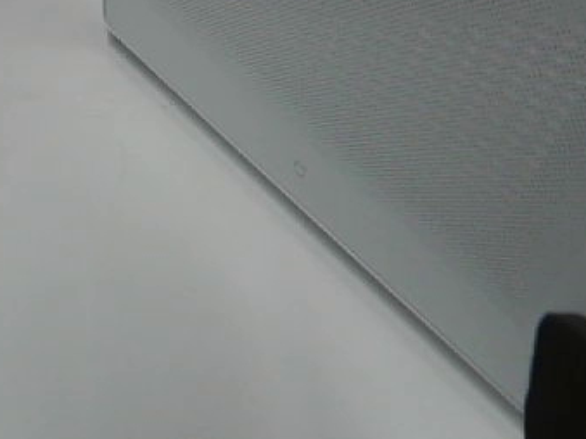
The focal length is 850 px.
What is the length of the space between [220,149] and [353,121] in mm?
124

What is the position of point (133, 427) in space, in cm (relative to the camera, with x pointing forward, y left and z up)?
(38.2, 7.2, -9.4)

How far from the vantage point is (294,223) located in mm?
468

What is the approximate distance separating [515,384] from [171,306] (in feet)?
0.54

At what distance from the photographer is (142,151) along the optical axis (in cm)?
48.2

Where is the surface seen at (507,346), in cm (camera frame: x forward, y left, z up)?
(39.2, -9.3, -5.5)

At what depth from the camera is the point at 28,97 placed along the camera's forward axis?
493mm

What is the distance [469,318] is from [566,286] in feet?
0.21

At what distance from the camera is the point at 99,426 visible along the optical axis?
38.0 centimetres

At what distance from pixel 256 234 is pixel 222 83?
0.273ft

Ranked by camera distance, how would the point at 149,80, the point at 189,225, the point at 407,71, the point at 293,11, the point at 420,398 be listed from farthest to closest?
the point at 149,80 > the point at 189,225 > the point at 420,398 > the point at 293,11 > the point at 407,71

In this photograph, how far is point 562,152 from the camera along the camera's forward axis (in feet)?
1.03

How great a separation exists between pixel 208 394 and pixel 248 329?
4.1 cm

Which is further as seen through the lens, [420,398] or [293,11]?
[420,398]

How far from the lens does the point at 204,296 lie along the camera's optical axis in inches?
16.94

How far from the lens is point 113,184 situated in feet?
1.52

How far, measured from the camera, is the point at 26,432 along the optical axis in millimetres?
372

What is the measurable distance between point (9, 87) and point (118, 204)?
111mm

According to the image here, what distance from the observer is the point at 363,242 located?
433mm

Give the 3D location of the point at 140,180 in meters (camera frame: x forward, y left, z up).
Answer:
(0.469, 0.085, 0.022)

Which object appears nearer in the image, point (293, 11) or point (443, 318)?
point (293, 11)

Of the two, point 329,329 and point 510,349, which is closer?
point 510,349

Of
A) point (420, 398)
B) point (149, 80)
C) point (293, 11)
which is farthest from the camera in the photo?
point (149, 80)
